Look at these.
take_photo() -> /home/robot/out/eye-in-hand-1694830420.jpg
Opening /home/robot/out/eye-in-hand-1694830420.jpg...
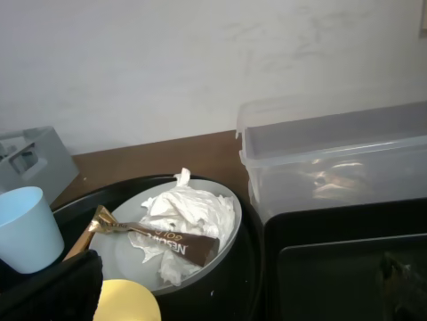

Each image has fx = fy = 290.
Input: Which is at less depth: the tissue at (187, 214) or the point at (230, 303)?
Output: point at (230, 303)
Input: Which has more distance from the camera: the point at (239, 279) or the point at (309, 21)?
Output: point at (309, 21)
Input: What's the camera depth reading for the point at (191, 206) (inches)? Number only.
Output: 13.5
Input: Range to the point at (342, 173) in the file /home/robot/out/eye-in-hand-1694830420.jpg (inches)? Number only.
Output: 11.1
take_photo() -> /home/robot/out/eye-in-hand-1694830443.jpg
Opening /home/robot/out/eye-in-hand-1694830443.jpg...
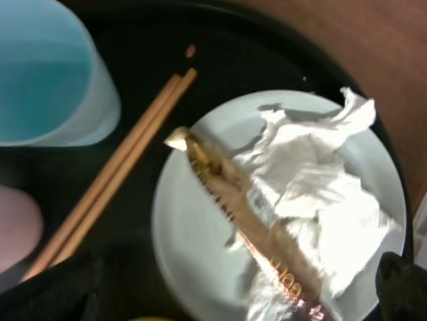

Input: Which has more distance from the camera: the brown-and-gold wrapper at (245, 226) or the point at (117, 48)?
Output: point at (117, 48)
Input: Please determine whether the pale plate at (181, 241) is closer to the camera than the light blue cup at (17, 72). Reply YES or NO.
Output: NO.
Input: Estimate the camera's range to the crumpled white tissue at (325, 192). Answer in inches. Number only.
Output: 7.1
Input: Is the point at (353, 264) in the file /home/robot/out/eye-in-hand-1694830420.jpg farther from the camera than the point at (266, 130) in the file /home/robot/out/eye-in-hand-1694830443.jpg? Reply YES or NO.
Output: YES.
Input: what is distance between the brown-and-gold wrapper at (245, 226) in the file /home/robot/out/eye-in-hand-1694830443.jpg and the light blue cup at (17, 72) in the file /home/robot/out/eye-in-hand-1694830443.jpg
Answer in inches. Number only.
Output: 6.6
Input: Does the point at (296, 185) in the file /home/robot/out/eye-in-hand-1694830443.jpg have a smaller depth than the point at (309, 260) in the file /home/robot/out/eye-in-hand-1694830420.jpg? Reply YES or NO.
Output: YES.
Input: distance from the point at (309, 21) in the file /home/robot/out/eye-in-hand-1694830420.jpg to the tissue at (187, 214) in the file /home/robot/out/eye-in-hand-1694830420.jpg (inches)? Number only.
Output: 16.3
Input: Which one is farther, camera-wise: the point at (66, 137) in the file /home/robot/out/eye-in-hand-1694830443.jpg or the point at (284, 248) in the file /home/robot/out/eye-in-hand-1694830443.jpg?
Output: point at (284, 248) in the file /home/robot/out/eye-in-hand-1694830443.jpg
